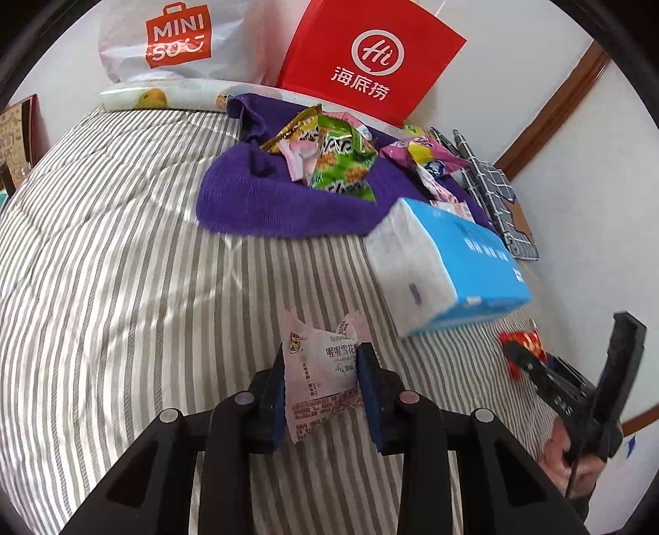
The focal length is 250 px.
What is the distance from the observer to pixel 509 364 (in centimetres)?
20.5

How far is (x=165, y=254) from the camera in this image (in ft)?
0.429

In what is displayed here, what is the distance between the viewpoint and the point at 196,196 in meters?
0.164

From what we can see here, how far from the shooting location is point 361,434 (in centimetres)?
11.8

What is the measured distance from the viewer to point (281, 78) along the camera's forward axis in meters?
0.298

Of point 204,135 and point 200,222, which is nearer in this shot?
point 200,222

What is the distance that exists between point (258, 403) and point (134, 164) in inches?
8.79

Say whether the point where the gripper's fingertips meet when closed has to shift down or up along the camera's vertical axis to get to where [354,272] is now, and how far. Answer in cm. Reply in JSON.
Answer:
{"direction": "up", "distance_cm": 4.5}

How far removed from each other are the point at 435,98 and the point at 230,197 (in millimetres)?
558

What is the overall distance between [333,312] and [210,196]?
10.7 centimetres

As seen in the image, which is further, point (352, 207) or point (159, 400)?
point (352, 207)

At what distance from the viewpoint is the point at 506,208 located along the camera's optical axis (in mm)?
475

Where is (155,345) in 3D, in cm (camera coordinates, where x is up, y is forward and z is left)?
(-3.0, 10.2, 8.4)

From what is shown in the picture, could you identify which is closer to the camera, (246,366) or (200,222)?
(246,366)

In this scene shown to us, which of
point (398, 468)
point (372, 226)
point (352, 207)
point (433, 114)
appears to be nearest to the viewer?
point (398, 468)

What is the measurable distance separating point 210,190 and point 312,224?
0.072 m

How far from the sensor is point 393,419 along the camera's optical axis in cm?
7.0

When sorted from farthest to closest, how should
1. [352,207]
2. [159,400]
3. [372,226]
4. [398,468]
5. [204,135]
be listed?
[204,135], [372,226], [352,207], [398,468], [159,400]

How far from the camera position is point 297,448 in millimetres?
103

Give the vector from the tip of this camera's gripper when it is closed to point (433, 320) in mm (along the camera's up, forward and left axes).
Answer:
(13, 16, -67)

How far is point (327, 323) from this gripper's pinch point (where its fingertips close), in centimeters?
2.4

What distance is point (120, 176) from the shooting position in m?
0.144

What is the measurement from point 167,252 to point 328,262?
109mm

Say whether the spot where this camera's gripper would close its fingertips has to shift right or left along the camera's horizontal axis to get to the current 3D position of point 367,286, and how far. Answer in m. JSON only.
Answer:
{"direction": "right", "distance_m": 0.030}

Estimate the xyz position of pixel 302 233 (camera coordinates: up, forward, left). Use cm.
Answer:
(3.6, 17.2, 1.5)

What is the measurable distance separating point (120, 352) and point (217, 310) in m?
0.059

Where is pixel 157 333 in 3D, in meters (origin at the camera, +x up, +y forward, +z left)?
(-0.024, 0.106, 0.085)
